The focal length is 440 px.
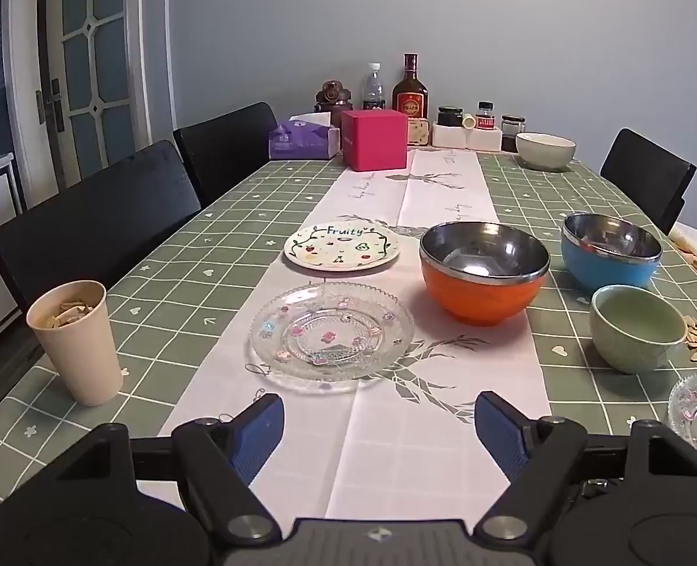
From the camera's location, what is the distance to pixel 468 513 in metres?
0.23

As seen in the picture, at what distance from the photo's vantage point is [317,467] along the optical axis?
272 millimetres

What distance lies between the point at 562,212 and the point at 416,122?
1.803 feet

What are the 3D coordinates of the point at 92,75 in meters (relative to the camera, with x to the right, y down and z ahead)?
(-1.062, -0.853, 1.411)

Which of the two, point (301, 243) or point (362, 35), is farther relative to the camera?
point (362, 35)

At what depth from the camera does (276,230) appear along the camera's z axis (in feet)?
2.06

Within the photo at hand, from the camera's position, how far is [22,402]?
12.38 inches

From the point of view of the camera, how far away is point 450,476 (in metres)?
0.26

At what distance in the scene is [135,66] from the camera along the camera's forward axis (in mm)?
1197

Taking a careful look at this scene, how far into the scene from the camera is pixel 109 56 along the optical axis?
4.420ft

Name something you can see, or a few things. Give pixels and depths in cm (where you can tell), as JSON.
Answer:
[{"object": "dining table", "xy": [191, 258], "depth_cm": 55.5}, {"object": "blue steel-lined bowl", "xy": [610, 255], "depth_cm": 38.9}, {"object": "glass plate", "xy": [332, 338]}, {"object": "orange steel-lined bowl", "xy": [485, 273]}, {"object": "green ceramic bowl", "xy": [636, 328]}, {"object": "full paper cup", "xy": [78, 342], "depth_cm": 28.2}]

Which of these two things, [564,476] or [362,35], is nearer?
[564,476]

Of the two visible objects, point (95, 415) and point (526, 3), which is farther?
point (526, 3)

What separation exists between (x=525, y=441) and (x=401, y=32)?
1212 mm

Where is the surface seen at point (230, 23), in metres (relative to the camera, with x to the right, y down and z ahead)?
(-0.367, -0.782, 1.112)

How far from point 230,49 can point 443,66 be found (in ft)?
2.08

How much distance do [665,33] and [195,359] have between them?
4.670ft

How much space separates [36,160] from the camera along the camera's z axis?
153.0 centimetres
